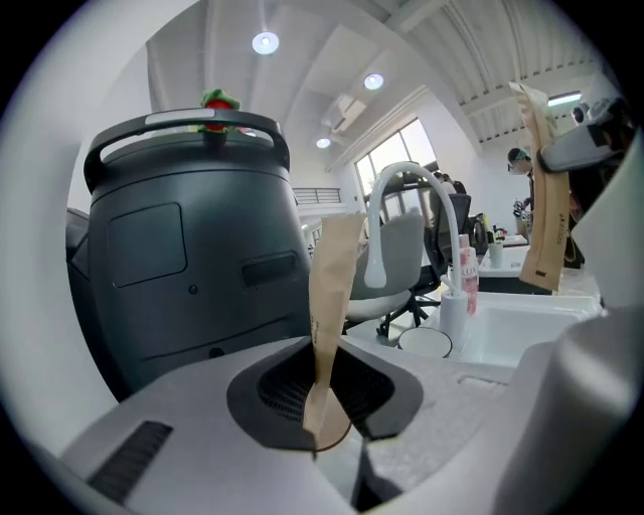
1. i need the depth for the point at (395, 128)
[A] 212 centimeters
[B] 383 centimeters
[B]
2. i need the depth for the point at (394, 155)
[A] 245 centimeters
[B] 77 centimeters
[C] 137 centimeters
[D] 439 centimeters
[D]
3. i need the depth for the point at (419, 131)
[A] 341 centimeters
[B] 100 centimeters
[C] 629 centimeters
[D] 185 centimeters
[A]
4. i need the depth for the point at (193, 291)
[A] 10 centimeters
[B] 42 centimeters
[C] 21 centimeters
[C]
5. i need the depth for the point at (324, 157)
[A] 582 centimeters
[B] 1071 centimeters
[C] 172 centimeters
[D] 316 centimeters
[A]
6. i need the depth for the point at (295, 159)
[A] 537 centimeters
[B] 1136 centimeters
[A]
